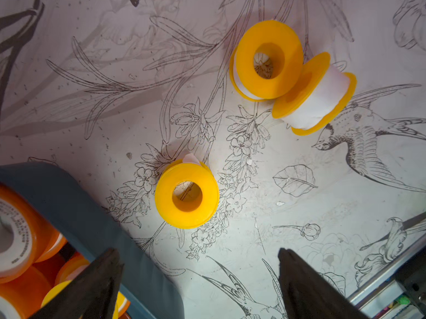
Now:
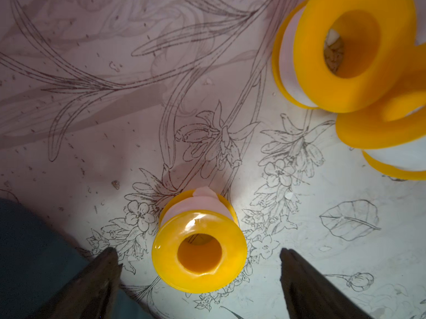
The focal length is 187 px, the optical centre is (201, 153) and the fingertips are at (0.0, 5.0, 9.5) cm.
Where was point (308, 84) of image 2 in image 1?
[246, 82]
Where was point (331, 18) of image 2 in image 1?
[253, 47]
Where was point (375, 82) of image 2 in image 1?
[284, 80]
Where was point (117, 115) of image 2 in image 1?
[132, 107]
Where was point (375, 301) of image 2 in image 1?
[325, 248]
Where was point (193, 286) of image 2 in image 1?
[183, 222]
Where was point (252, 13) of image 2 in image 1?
[215, 45]
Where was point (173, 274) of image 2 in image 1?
[169, 213]
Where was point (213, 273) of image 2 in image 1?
[197, 210]
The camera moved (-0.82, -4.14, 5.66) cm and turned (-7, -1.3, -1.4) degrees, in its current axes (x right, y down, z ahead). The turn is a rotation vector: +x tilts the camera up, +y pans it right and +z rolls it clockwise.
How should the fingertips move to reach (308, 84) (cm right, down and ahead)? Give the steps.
Same point in image 1: (246, 82)
Lens distortion: small
Without the rotation = (246, 82) rotated by (7, 1.3, 1.4) degrees = (255, 55)
Parallax in x = 255 - 308 = -53 px
Pixels from centre = 255 - 201 = 54 px
Depth = (focal length * move right - pixels from centre * move ahead) / parallax = (187 * (-0.82) - 54 * 5.66) / (-53) = (-153.34 - 305.64) / (-53) = -458.98 / (-53) = 8.7 cm
Right of the camera: about 5.0 cm
Down from the camera: about -3.0 cm
From the fingertips = (right, down, depth) - fingertips = (5.0, -3.0, 8.7) - (0.0, 5.0, 9.5) = (5.0, -8.0, -0.8) cm
Between the fingers? no
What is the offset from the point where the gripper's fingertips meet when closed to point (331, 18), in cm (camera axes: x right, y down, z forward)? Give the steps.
Same point in image 1: (253, 47)
Lens distortion: small
Without the rotation = (253, 47) rotated by (7, 1.3, 1.4) degrees = (265, 15)
Parallax in x = 265 - 331 = -66 px
Pixels from centre = 265 - 201 = 64 px
Depth = (focal length * move right - pixels from centre * move ahead) / parallax = (187 * (-0.82) - 64 * 5.66) / (-66) = (-153.34 - 362.24) / (-66) = -515.58 / (-66) = 7.8 cm
Right of the camera: about 5.5 cm
Down from the camera: about -5.3 cm
From the fingertips = (right, down, depth) - fingertips = (5.5, -5.3, 7.8) - (0.0, 5.0, 9.5) = (5.5, -10.3, -1.7) cm
Between the fingers? no
